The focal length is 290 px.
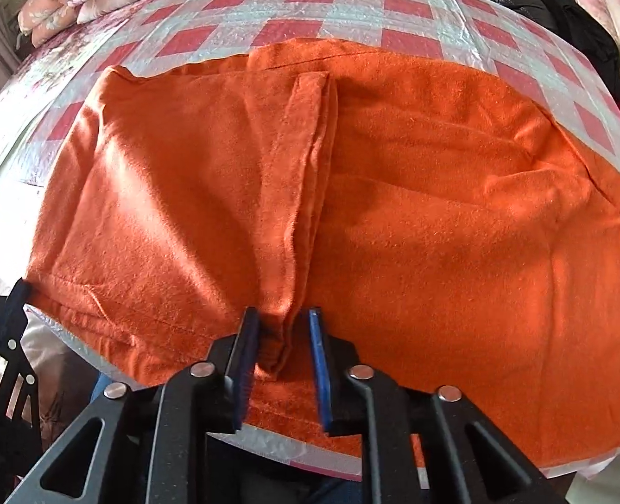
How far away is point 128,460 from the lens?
46mm

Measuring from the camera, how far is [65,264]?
144mm

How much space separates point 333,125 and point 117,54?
33.5 centimetres

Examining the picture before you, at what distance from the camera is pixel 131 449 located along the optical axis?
50 mm

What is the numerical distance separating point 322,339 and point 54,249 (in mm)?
200

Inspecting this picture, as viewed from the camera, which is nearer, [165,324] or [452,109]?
[165,324]

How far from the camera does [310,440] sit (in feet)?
0.378

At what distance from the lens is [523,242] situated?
132 mm

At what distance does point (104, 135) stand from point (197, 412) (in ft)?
0.668

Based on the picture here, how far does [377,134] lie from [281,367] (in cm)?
13.7

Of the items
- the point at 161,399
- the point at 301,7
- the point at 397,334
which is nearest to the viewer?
the point at 161,399

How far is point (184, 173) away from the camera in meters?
0.152

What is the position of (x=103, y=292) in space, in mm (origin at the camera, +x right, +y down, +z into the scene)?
(-120, 24, 135)

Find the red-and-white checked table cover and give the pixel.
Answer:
[334, 0]

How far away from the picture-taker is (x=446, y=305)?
0.128 metres

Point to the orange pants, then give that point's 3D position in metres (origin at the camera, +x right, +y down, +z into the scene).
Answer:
[427, 200], at (0.063, -0.027, 0.143)

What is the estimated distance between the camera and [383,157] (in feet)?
0.502

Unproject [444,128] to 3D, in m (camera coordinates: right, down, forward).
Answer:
(0.086, -0.077, 0.155)

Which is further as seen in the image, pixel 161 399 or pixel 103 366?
pixel 103 366
